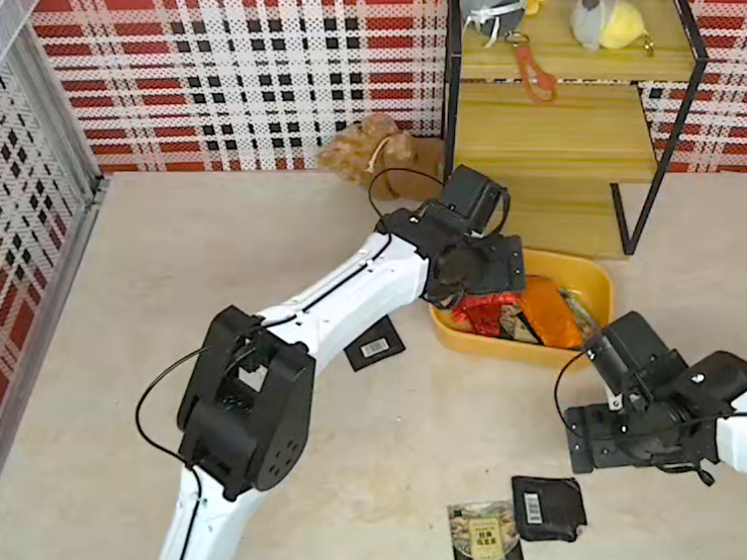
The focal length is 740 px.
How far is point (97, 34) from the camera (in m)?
1.078
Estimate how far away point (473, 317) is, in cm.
101.1
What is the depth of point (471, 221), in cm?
77.8
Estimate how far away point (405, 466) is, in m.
0.921
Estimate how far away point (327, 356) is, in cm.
61.4
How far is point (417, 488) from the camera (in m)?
0.907
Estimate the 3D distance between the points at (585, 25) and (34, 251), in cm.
86.7
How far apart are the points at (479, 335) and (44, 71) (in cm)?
75.3
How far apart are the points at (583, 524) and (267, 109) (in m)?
0.779
